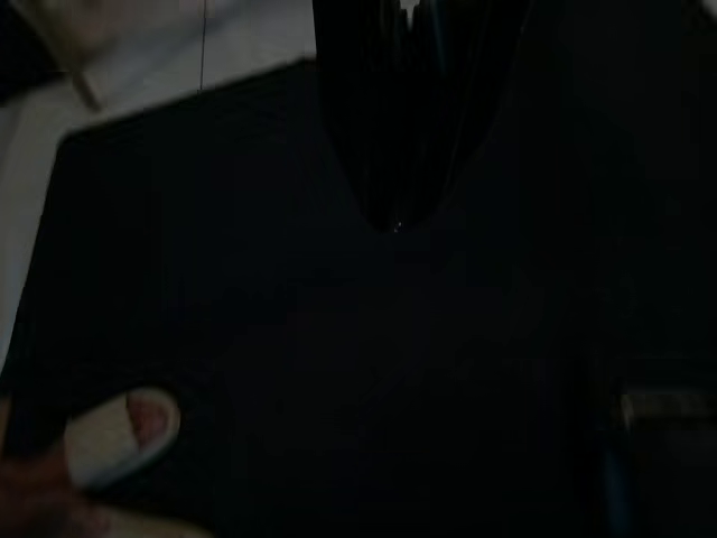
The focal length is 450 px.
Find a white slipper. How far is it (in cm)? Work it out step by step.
Pixel: (103, 453)
Opposite edges: (67, 463), (177, 408)
Size in pixels = sqrt((177 - 67)^2 + (463 - 408)^2) = 123 px
Physical size ≈ 12.8 cm
Depth = focal length * physical size / size in pixels = 450 * 12.8 / 123 = 46.8 cm
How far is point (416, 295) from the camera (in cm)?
47.8
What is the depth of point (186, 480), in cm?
45.4
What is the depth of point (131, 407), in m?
0.499
